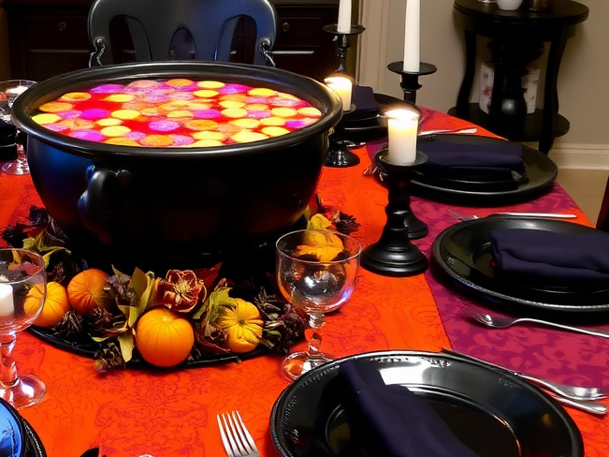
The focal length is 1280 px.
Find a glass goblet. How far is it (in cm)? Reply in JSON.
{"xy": [6, 313], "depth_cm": 122.0}
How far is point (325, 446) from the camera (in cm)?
114.2
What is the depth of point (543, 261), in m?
1.418
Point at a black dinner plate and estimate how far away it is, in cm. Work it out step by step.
Location: (460, 407)
Opposite edges: (271, 430), (580, 440)
Size in pixels = √((580 − 271)² + (440 − 430)²) = 309 px
Real size ≈ 28.1 cm
Depth = focal length × real size ÷ size in pixels = 1280 × 28.1 ÷ 309 = 116.4 cm
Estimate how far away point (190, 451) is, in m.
1.170
